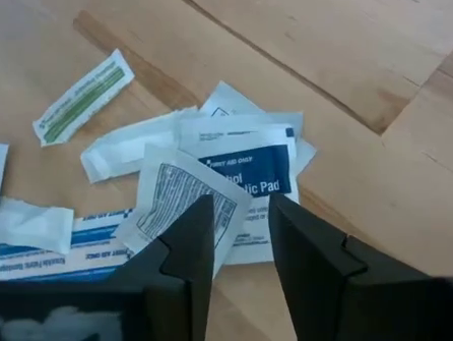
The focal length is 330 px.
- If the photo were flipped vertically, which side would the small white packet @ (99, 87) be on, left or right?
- left
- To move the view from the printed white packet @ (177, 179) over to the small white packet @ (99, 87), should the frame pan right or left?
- left
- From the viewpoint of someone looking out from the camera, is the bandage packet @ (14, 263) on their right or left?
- left
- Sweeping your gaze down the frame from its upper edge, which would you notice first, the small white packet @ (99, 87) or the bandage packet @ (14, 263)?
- the small white packet
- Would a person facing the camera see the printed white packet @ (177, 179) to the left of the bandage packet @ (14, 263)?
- yes
